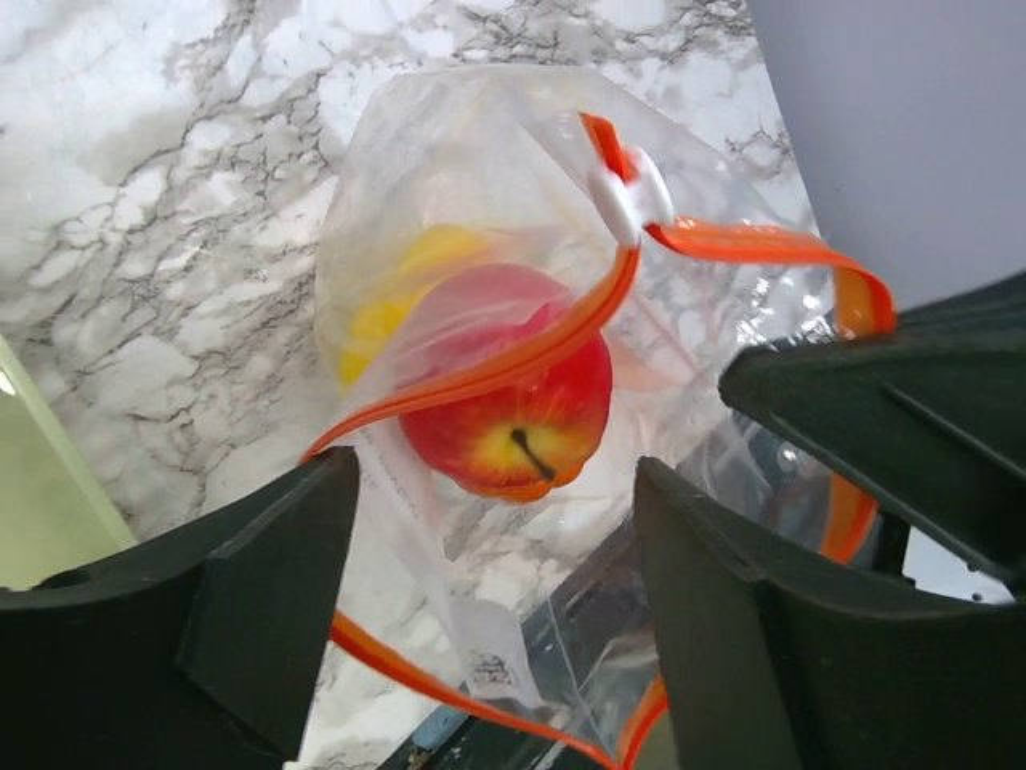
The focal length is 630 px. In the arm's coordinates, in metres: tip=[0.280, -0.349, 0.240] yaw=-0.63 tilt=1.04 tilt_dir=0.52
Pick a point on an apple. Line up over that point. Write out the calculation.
Apple: at (510, 401)
Where the gripper would land: (269, 439)
Gap right in the image ≈ 0.031 m
Gap up in the image ≈ 0.017 m
Image right, in the arm's axes = (cos(yaw), sin(yaw)) = (cos(-0.63), sin(-0.63)) = (0.808, -0.589)
Image up, in the arm's axes = (-sin(yaw), cos(yaw)) = (0.589, 0.808)
Move = gap right * image right + gap up * image up = 0.031 * (0.808, -0.589) + 0.017 * (0.589, 0.808) = (0.035, -0.005) m
New position = tip + move = (0.280, -0.349) + (0.035, -0.005) = (0.315, -0.354) m
Length of the move = sqrt(0.035^2 + (-0.005)^2) = 0.035 m
Lined up before moving (within 0.02 m)? 0.035 >= 0.02, so no
